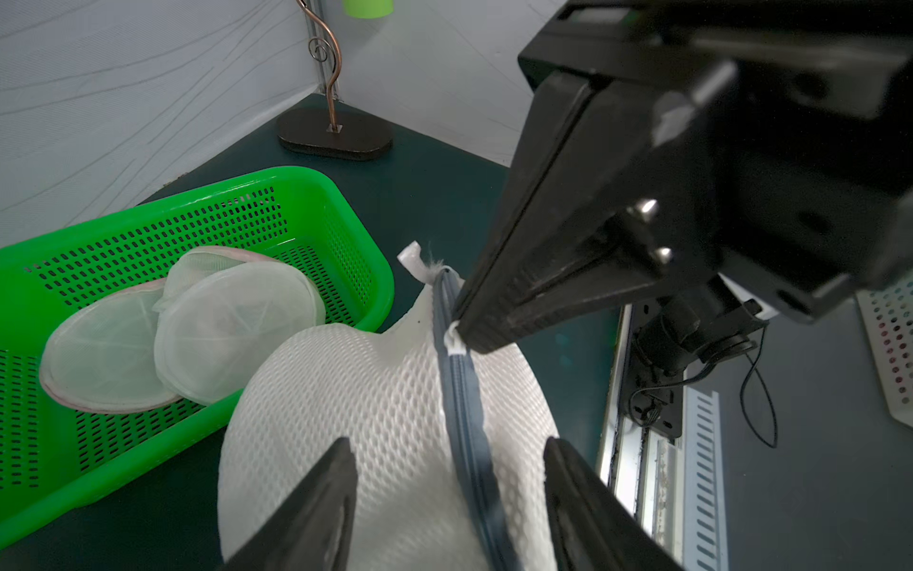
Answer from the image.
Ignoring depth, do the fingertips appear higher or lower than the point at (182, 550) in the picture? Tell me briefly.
The fingertips are higher in the picture.
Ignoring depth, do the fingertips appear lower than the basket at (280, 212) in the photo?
Yep.
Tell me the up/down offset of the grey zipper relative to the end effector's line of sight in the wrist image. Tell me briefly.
A correction of 0.7 centimetres up.
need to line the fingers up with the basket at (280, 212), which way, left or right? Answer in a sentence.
I'd say left.
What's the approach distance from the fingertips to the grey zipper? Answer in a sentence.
That'd be 0.9 centimetres.
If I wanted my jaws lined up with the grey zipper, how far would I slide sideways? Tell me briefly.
Maybe 0.4 centimetres right.
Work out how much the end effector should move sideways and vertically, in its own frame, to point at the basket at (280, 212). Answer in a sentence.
Go 23.3 centimetres left and 3.8 centimetres down.
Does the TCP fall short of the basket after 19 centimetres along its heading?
yep
